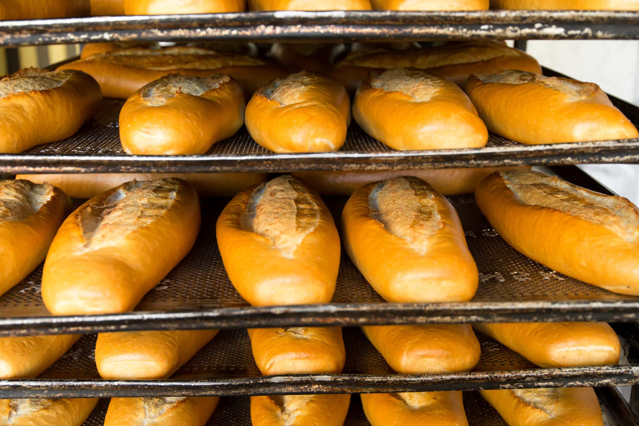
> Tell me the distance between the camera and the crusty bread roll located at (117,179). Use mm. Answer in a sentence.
The range from the camera to the crusty bread roll located at (117,179) is 786 millimeters.
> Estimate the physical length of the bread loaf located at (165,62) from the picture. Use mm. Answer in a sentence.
In the real world, the longest dimension of the bread loaf located at (165,62) is about 270 millimeters.
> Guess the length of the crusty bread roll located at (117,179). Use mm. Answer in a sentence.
Measured along its longest side, the crusty bread roll located at (117,179) is about 291 millimeters.
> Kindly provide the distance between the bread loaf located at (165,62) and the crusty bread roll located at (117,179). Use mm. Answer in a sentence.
The distance separating the bread loaf located at (165,62) and the crusty bread roll located at (117,179) is roughly 151 millimeters.
